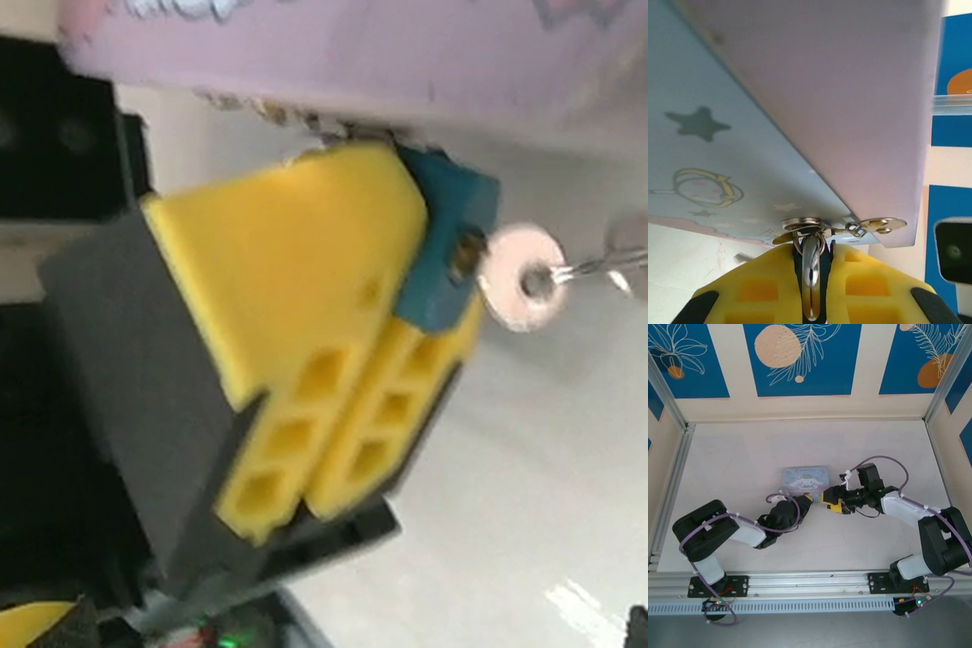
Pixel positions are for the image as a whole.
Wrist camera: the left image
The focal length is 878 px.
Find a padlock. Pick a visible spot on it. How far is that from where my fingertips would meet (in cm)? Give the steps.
Where the fingertips would meet: at (362, 646), depth ≈ 9.4 cm
Padlock: at (448, 223), depth ≈ 12.6 cm
Ahead = object depth - fingertip depth = 12.6 - 9.4 = 3.2 cm
Right of the fingertips ≈ 1.3 cm
Down from the fingertips ≈ -4.9 cm
Distance = sqrt(ahead^2 + right^2 + down^2) = sqrt(3.2^2 + 1.3^2 + (-4.9)^2) = 6.0 cm
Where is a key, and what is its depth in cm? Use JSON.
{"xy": [533, 279], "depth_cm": 12.7}
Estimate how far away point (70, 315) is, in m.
0.148
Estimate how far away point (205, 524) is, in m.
0.134
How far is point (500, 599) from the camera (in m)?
0.261
